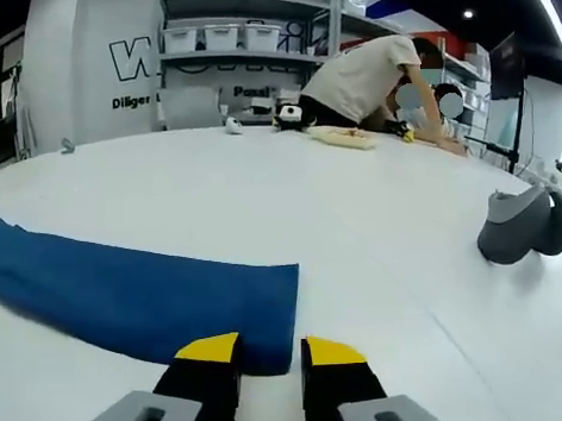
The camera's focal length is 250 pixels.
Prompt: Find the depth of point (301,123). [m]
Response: The depth is 0.88 m.

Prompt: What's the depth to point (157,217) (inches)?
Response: The camera is 10 in from point (157,217).

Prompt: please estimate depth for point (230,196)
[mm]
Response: Somewhere near 311 mm.

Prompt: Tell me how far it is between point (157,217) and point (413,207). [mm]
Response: Straight line: 328 mm.

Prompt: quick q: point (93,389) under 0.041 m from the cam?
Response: No.

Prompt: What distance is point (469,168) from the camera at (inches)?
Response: Looks like 27 in.

